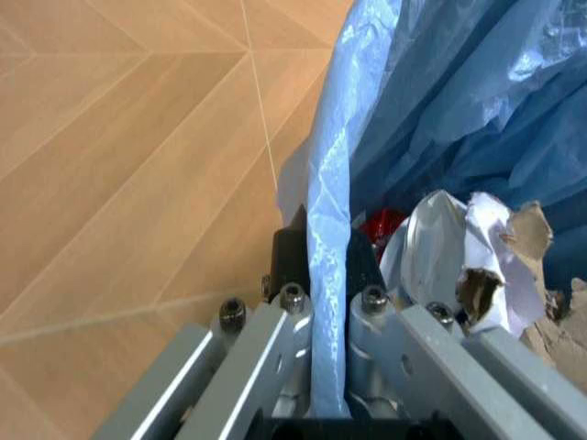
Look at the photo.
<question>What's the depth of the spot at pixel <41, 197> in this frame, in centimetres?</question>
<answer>44.4 centimetres</answer>
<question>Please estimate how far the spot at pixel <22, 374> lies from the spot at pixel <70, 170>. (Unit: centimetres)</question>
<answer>22.9 centimetres</answer>
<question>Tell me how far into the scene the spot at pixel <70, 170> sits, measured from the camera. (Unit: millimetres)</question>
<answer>468 millimetres</answer>
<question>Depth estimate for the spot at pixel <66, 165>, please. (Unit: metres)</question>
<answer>0.471 metres</answer>
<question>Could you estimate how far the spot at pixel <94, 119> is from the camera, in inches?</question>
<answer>20.1 inches</answer>
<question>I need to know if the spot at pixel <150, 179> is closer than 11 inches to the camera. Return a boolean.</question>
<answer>false</answer>
